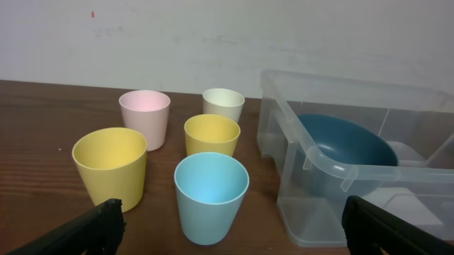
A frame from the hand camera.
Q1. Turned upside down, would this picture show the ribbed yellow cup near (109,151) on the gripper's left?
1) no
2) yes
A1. 1

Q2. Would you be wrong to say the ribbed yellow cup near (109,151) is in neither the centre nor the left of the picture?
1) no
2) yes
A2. 2

